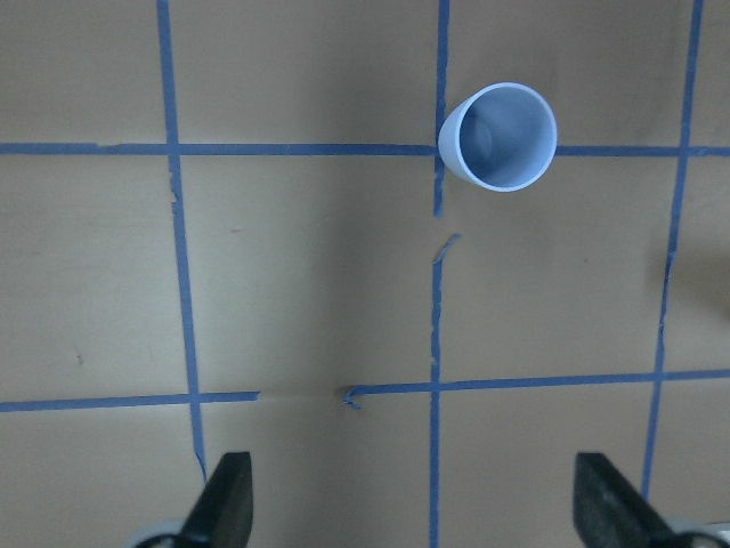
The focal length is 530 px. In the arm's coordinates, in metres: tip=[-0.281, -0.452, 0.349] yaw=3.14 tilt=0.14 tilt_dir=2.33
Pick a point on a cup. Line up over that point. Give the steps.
Cup: pixel (497, 139)
Going straight down, the gripper lands at: (345, 261)
Gap right in the picture ≈ 0.142 m
Gap up in the picture ≈ 0.111 m
Picture right, in the arm's axes = (cos(yaw), sin(yaw)) = (cos(3.14), sin(3.14)) = (-1.000, 0.002)
Picture up, in the arm's axes = (-sin(yaw), cos(yaw)) = (-0.002, -1.000)
Move = gap right * picture right + gap up * picture up = 0.142 * (-1.000, 0.002) + 0.111 * (-0.002, -1.000) = (-0.142, -0.111) m
Target = tip + move = (-0.281, -0.452) + (-0.142, -0.111) = (-0.423, -0.563) m
Distance to move = sqrt((-0.142)^2 + (-0.111)^2) = 0.180 m
Already lined up (within 0.02 m)? 0.180 >= 0.02, so no
